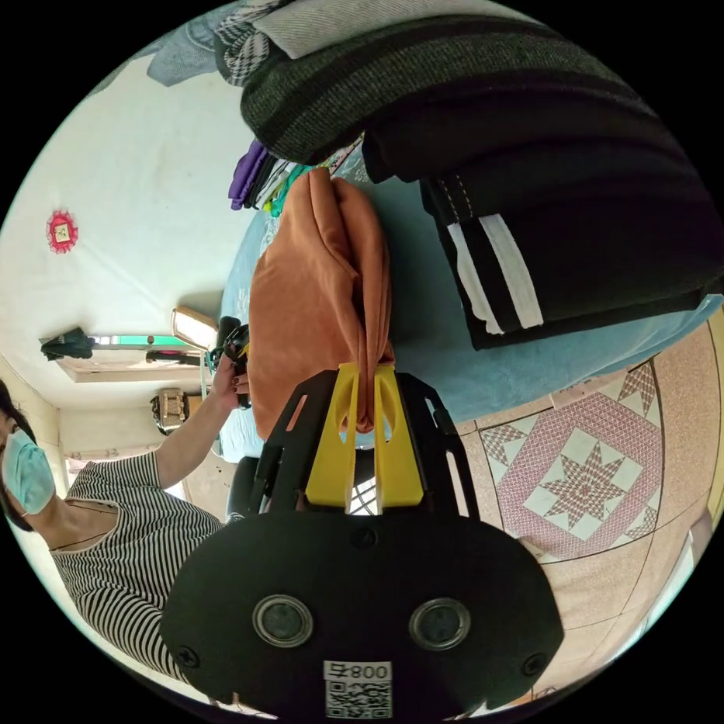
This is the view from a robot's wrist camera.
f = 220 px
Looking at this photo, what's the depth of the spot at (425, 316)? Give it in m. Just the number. 0.221
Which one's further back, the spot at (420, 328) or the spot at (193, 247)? spot at (193, 247)
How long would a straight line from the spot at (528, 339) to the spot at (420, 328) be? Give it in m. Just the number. 0.114
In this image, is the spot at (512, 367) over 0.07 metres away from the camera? Yes.
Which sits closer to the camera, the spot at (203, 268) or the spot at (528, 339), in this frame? spot at (528, 339)
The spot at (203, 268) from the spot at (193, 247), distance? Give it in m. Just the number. 0.160
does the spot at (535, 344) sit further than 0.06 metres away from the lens Yes.
